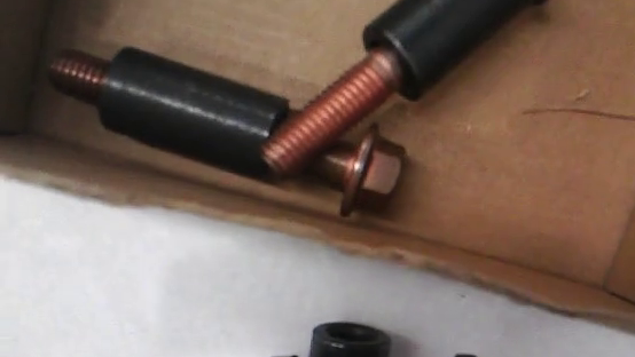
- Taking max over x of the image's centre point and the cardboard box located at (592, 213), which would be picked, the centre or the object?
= the object
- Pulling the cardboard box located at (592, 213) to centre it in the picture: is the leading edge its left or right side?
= left
